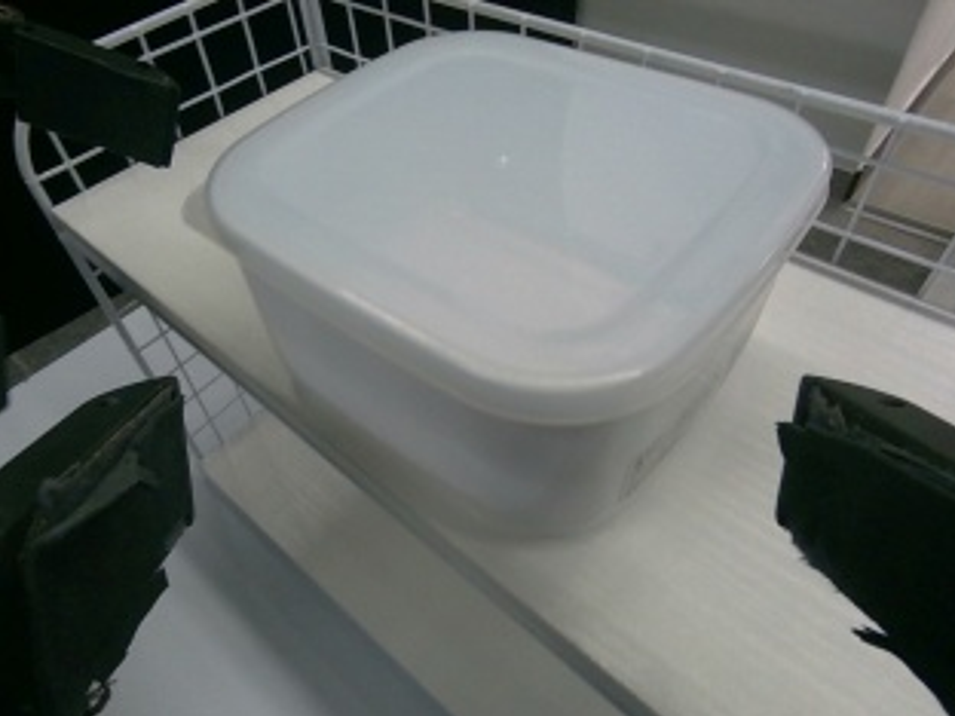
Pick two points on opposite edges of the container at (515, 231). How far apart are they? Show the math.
Physical size ≈ 13.5 cm
Edge pixels: (355, 476), (587, 55)
Size in pixels = √((587 − 355)² + (476 − 55)²) = 481 px
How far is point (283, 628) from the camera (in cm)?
35.6
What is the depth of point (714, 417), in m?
0.179
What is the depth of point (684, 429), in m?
0.172
